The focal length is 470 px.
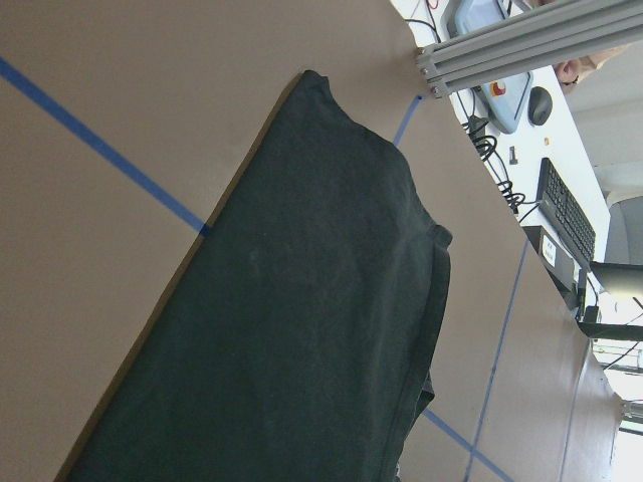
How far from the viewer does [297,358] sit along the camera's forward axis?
1.485ft

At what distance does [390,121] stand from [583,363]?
838 mm

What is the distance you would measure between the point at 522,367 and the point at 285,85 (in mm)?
663

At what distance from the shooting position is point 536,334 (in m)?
0.883

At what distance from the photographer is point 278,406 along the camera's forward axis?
1.421 ft

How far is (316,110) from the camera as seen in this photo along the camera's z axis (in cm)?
48.3

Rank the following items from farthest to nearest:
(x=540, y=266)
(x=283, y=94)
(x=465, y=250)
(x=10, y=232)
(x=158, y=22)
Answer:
(x=540, y=266) > (x=465, y=250) > (x=283, y=94) > (x=158, y=22) > (x=10, y=232)

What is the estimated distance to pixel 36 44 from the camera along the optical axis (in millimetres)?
305

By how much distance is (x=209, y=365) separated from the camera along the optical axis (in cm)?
38.3

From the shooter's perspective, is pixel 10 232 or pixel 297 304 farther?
pixel 297 304

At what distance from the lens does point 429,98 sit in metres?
0.643

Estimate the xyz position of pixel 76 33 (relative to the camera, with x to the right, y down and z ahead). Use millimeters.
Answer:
(-170, -146, 323)

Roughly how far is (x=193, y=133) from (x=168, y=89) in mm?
38

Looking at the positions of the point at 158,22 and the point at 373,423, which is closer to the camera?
the point at 158,22

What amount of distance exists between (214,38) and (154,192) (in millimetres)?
149

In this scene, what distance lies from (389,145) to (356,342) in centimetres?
23.8

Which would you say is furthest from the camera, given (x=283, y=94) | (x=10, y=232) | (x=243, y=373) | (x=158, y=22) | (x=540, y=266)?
(x=540, y=266)

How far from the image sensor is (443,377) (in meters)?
0.645

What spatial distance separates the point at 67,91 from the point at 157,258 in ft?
0.429

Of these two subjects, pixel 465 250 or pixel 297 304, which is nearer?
pixel 297 304

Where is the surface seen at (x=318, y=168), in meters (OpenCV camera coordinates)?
(-0.003, -0.078, 0.484)

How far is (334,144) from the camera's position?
1.642ft

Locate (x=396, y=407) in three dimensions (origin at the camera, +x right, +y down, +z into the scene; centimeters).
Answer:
(8.9, 19.5, 55.8)
